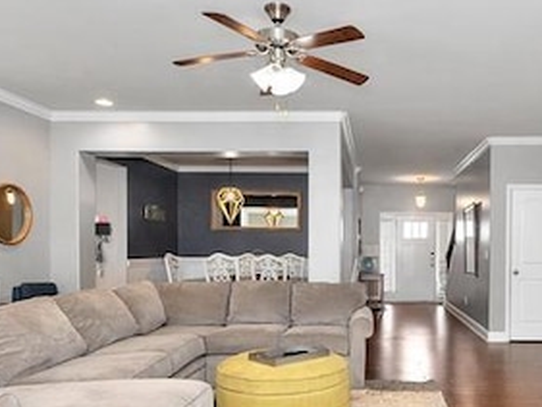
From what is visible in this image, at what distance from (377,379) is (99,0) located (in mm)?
3601

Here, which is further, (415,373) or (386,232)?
(386,232)

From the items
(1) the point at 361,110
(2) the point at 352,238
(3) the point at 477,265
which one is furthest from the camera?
(2) the point at 352,238

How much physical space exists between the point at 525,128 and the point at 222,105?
137 inches

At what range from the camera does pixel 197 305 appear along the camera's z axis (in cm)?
521

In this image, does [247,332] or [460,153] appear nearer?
[247,332]

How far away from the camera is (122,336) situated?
4.44m

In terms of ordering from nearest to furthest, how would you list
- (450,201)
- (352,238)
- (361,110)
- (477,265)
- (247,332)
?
(247,332) < (361,110) < (477,265) < (352,238) < (450,201)

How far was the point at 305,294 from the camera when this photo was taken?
5.13 meters

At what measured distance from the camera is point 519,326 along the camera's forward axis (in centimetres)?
655

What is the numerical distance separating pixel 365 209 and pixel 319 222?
6.27 m

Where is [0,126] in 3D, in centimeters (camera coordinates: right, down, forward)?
(-244, -68, 571)

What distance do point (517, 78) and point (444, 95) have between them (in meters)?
0.77

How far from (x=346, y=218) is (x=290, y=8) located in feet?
19.6

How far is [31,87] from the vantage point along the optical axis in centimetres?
554

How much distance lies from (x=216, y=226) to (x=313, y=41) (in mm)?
7425

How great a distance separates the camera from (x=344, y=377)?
3.45 meters

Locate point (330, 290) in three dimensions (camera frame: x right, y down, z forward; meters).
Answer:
(0.59, 0.83, 5.12)

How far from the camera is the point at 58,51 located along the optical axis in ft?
14.7

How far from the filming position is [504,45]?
3.72m

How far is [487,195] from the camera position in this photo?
23.2ft

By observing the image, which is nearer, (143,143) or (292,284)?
(292,284)

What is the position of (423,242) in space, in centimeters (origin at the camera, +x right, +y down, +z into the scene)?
(341, 86, 1170)
